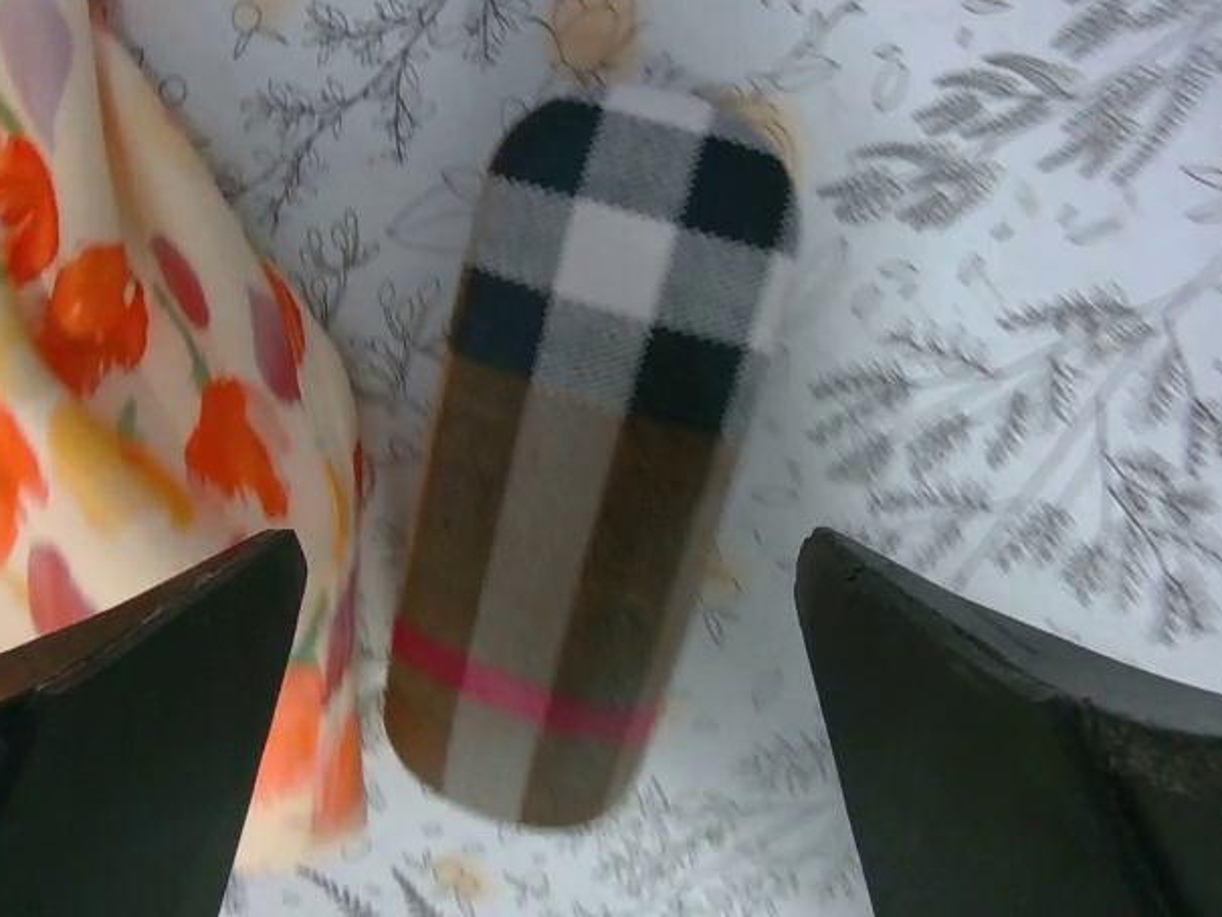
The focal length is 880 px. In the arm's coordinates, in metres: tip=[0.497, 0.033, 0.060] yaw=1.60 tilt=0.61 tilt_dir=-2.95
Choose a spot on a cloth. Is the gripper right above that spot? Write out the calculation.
Cloth: pixel (21, 400)
Spot straight below the gripper: (554, 518)
Offset right in the picture ≈ -0.098 m
Offset up in the picture ≈ 0.023 m
Picture right, in the arm's axes = (cos(yaw), sin(yaw)) = (cos(1.60), sin(1.60)) = (-0.029, 1.000)
Picture up, in the arm's axes = (-sin(yaw), cos(yaw)) = (-1.000, -0.029)
Move = offset right × picture right + offset up × picture up = -0.098 × (-0.029, 1.000) + 0.023 × (-1.000, -0.029) = (-0.020, -0.099) m
Goal = tip + move = (0.497, 0.033) + (-0.020, -0.099) = (0.477, -0.066) m
Distance to move = √((-0.020)² + (-0.099)²) = 0.101 m
Lined up (within 0.02 m)? 0.101 ≥ 0.02, so no
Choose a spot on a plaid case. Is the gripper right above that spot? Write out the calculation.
Plaid case: pixel (633, 245)
Spot straight below the gripper: (554, 518)
Offset right in the picture ≈ 0.014 m
Offset up in the picture ≈ 0.050 m
Picture right, in the arm's axes = (cos(yaw), sin(yaw)) = (cos(1.60), sin(1.60)) = (-0.029, 1.000)
Picture up, in the arm's axes = (-sin(yaw), cos(yaw)) = (-1.000, -0.029)
Move = offset right × picture right + offset up × picture up = 0.014 × (-0.029, 1.000) + 0.050 × (-1.000, -0.029) = (-0.050, 0.013) m
Goal = tip + move = (0.497, 0.033) + (-0.050, 0.013) = (0.447, 0.046) m
Distance to move = √((-0.050)² + 0.013²) = 0.052 m
Lined up (within 0.02 m)? 0.052 ≥ 0.02, so no
